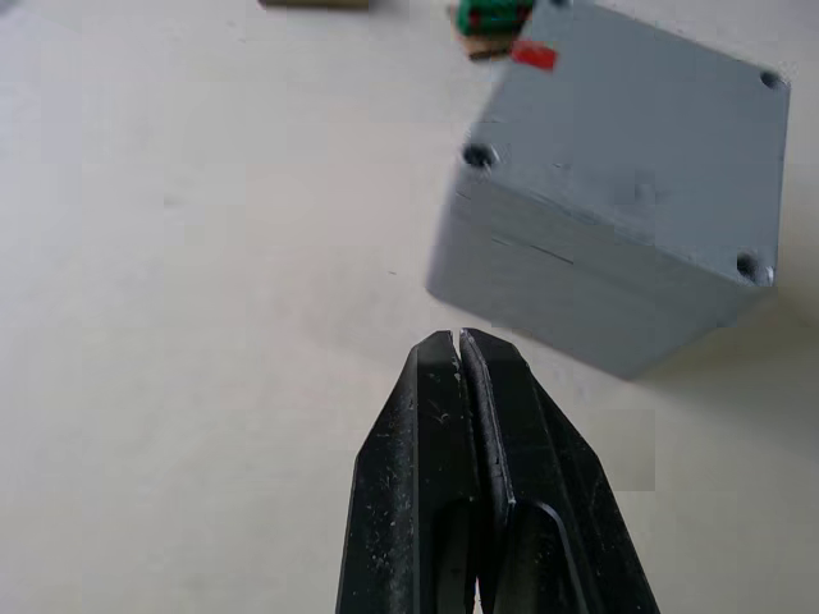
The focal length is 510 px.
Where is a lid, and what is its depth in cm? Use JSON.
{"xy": [640, 142], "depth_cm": 12.0}
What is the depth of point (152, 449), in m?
0.126
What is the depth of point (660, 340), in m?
0.130
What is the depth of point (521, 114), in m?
0.119
